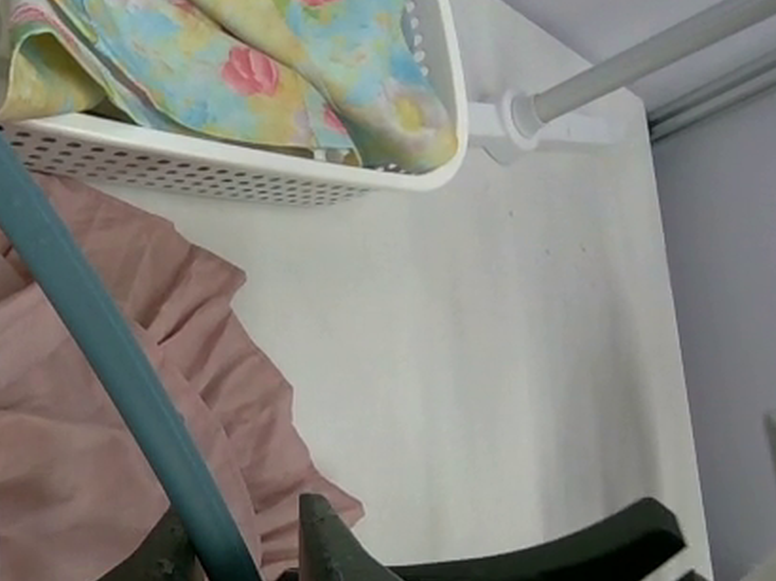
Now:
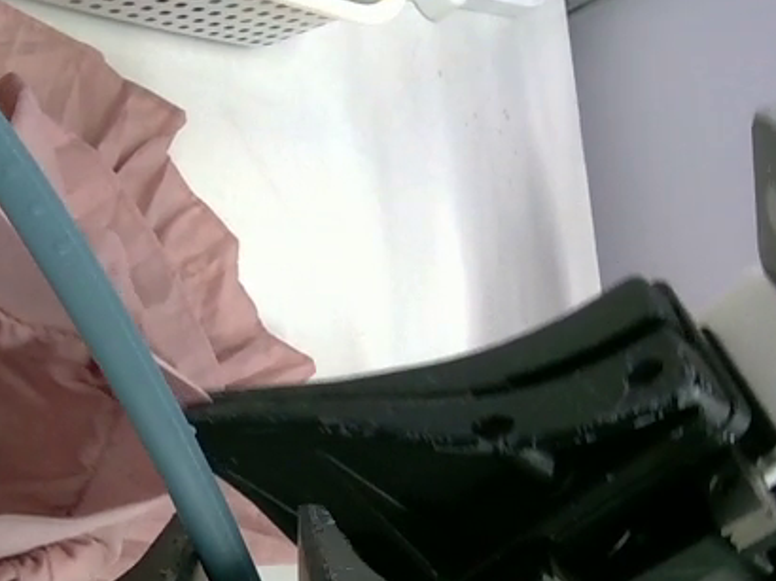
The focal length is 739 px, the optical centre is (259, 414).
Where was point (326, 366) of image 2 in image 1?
[381, 506]
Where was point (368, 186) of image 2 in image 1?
[431, 328]
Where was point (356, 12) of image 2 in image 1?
[411, 182]
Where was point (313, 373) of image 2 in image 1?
[361, 517]
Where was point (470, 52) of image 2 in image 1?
[543, 191]
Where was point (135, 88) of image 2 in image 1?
[200, 251]
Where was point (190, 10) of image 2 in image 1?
[253, 186]
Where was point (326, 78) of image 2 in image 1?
[391, 228]
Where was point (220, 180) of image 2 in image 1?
[280, 331]
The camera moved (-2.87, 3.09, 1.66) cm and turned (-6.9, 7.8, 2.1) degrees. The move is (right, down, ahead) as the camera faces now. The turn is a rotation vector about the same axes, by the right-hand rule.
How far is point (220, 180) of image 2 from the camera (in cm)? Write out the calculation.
In image 1: (280, 331)
Lens distortion: small
Corrected for the turn = (280, 331) rotated by (6.9, -7.8, -2.1) degrees = (174, 239)
Shift in y = 239 - 180 = 59 px
Pixels from centre = 239 - 414 = -175 px
Depth = (focal length · move down - pixels from centre · move ahead) / shift = (739 · 3.09 - (-175) · 1.66) / 59 = (2283.51 - (-290.5)) / 59 = 2574.01 / 59 = 43.6 cm
